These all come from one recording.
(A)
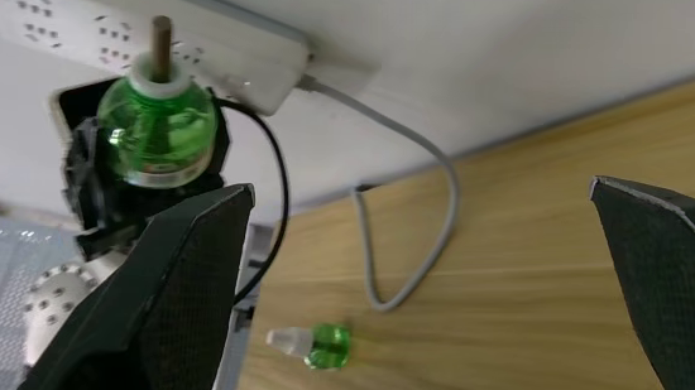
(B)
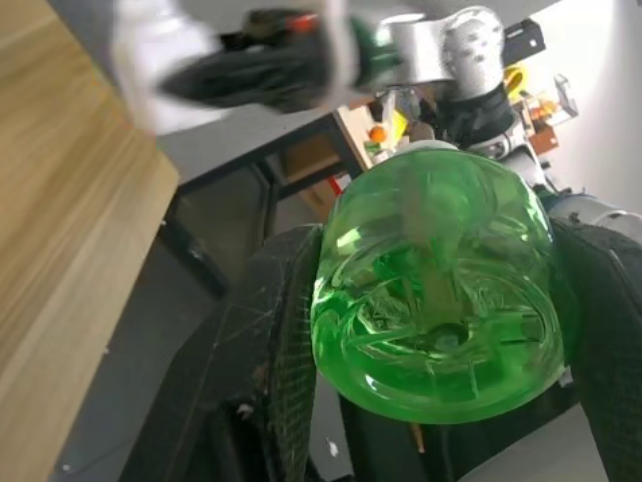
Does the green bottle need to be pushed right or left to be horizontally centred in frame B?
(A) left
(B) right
(A)
